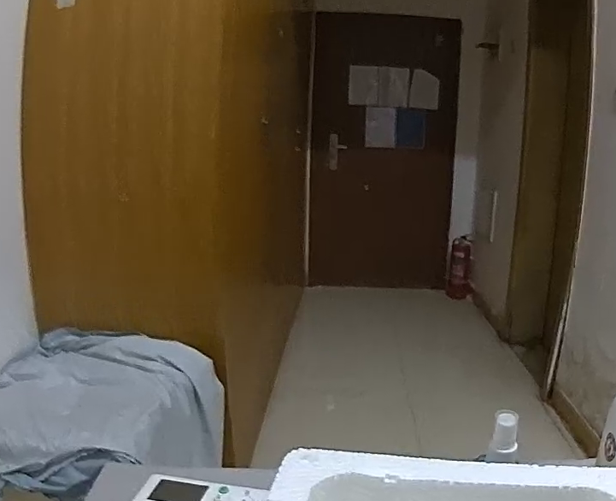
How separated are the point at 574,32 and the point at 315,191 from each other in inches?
84.51

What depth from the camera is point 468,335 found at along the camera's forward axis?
9.698ft

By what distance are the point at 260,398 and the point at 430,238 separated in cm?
227.1

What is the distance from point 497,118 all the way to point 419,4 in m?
1.119

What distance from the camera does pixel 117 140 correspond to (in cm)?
130.4

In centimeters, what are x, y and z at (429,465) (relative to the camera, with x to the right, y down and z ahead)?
(5.6, 10.0, 22.7)

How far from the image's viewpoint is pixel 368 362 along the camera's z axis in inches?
102.32

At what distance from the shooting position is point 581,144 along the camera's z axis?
1988mm

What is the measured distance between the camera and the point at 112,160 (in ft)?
4.312

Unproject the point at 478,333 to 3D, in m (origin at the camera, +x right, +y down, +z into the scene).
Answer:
(1.003, 0.478, 2.954)

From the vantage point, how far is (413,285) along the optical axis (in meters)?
3.928

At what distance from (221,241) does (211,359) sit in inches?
12.69

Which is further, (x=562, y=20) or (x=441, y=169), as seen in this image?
(x=441, y=169)

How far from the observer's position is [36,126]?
1309mm

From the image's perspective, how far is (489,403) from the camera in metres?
2.125

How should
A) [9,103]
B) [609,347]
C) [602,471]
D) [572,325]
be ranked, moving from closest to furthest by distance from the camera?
[602,471]
[9,103]
[609,347]
[572,325]

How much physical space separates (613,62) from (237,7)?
132.5 cm

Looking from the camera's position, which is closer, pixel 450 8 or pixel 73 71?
pixel 73 71

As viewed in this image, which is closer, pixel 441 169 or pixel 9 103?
pixel 9 103

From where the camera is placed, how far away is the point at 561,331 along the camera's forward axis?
2.047 metres

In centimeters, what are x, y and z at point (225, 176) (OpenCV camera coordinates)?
(-22.4, -20.2, 140.1)

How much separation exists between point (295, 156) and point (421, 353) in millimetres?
1321

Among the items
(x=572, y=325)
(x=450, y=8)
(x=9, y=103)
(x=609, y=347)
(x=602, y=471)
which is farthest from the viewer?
(x=450, y=8)
